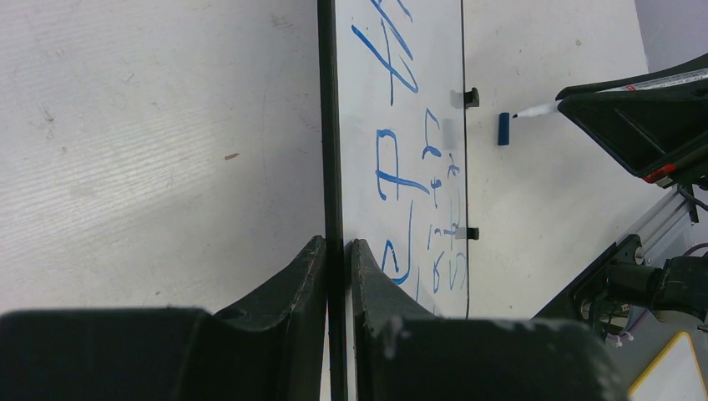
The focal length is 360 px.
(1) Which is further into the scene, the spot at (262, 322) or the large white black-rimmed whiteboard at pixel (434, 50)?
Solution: large white black-rimmed whiteboard at pixel (434, 50)
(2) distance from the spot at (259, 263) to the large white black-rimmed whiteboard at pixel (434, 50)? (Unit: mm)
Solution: 233
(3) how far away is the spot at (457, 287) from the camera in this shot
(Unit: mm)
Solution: 362
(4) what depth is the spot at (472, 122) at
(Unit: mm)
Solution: 432
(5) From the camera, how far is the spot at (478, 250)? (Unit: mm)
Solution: 441
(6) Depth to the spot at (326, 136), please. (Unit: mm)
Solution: 136
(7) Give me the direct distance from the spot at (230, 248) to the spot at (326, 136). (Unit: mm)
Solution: 207
